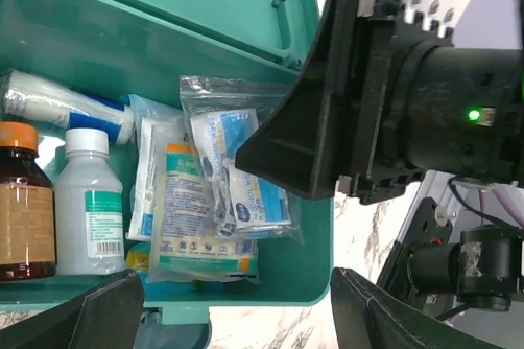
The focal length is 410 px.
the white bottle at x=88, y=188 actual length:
3.9 inches
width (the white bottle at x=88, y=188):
1.6 inches
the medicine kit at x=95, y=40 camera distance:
9.4 inches
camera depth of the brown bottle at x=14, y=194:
9.6 inches
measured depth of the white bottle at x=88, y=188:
10.6 inches
